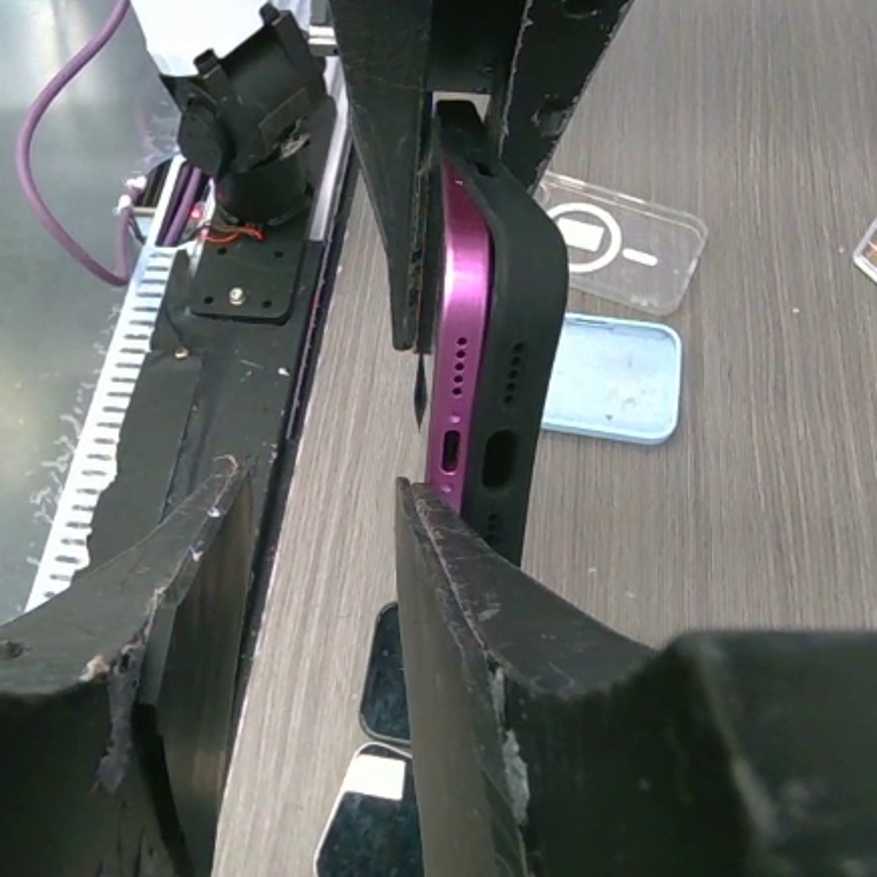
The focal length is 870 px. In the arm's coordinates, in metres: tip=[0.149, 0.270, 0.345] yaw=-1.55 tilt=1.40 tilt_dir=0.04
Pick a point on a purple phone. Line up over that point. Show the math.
Purple phone: pixel (459, 342)
Where the gripper would land: (404, 753)
Offset right in the image: about 0.025 m
Offset up in the image: about 0.018 m
Image right, in the arm's axes = (cos(yaw), sin(yaw)) = (cos(-1.55), sin(-1.55)) = (0.021, -1.000)
Image up, in the arm's axes = (-sin(yaw), cos(yaw)) = (1.000, 0.021)
Move = offset right * image right + offset up * image up = 0.025 * (0.021, -1.000) + 0.018 * (1.000, 0.021) = (0.019, -0.025) m
Target = tip + move = (0.149, 0.270) + (0.019, -0.025) = (0.168, 0.245) m
Distance to move = sqrt(0.019^2 + (-0.025)^2) = 0.031 m
Lined up before moving (within 0.02 m)? 0.031 >= 0.02, so no
